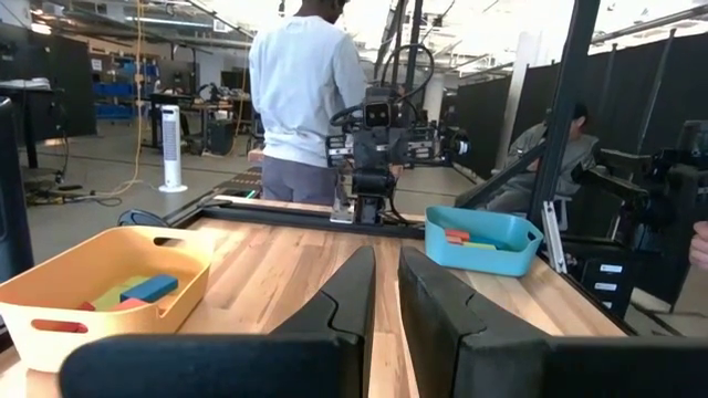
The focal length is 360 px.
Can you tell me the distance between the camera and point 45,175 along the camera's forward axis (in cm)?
356.0

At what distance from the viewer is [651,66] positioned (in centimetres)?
241.4

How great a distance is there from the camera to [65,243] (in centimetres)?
244.2

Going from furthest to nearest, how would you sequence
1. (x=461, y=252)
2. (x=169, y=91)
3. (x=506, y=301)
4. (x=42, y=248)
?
(x=169, y=91) → (x=42, y=248) → (x=461, y=252) → (x=506, y=301)

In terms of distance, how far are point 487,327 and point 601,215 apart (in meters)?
3.072

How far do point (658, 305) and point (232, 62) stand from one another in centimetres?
521.9

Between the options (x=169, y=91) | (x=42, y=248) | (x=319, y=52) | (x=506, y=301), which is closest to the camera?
(x=506, y=301)

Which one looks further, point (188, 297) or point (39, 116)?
point (39, 116)

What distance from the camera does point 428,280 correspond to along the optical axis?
8.1 centimetres

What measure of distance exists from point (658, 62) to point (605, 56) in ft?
1.546

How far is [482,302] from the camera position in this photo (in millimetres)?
70

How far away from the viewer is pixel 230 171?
4.517 m

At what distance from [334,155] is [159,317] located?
14.20 inches

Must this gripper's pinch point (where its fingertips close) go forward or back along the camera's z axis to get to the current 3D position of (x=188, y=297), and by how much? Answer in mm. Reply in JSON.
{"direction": "forward", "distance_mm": 304}

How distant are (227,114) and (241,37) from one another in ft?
3.499

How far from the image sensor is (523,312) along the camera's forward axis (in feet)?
1.701

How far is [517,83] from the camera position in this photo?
3768 millimetres

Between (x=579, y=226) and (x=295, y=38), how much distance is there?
2510mm

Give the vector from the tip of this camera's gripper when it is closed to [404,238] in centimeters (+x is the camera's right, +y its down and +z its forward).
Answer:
(9.3, 5.9, 66.7)

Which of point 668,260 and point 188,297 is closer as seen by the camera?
point 188,297

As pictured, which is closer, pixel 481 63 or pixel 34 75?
pixel 34 75

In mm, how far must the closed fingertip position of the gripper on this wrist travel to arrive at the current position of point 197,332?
381

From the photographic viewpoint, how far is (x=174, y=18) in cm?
468.0

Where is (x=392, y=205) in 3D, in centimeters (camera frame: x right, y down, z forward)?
(8.1, 0.7, 81.8)

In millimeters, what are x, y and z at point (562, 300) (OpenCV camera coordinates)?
(328, 156, 567)

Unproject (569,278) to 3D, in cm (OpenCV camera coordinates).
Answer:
(38.8, 13.8, 64.9)

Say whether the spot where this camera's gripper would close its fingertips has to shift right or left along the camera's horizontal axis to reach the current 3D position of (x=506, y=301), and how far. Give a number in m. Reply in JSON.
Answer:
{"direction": "right", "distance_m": 0.219}
